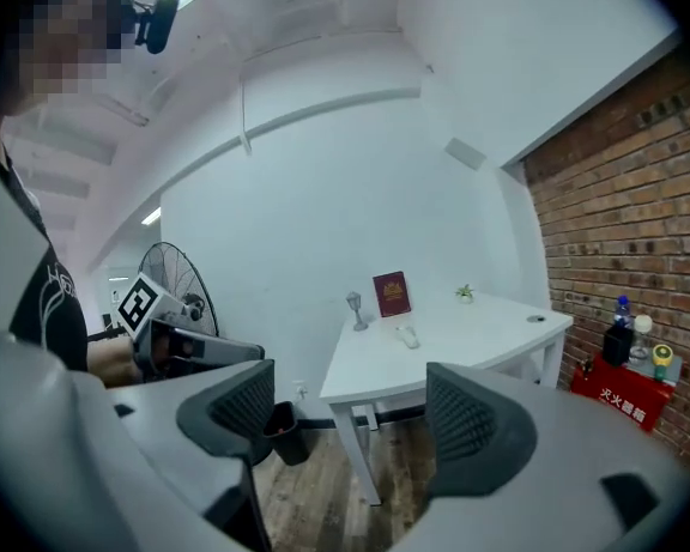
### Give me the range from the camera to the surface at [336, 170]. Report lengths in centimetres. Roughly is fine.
Close to 96 centimetres.

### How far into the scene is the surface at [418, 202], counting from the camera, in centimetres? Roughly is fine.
About 92 centimetres.

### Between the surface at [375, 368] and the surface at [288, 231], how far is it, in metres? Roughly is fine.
0.85 metres or so.

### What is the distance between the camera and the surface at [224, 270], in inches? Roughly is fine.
About 42 inches.

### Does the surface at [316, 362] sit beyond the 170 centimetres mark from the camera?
No.

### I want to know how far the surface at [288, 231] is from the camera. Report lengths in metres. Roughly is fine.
Somewhere near 1.01 metres.

